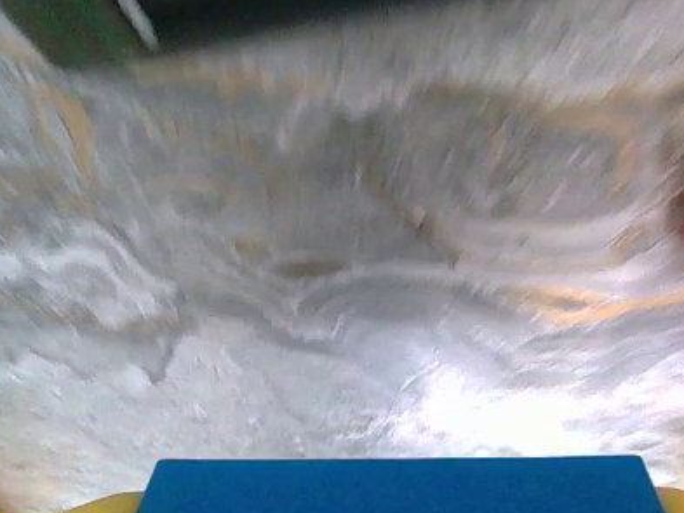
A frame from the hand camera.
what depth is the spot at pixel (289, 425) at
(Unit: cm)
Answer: approximately 15.1 cm
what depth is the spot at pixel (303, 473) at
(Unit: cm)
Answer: approximately 8.6 cm
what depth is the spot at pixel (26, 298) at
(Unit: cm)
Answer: approximately 14.7 cm
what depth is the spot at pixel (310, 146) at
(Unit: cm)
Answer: approximately 13.3 cm
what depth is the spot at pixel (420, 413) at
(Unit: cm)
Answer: approximately 14.8 cm
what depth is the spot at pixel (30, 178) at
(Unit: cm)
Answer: approximately 13.9 cm
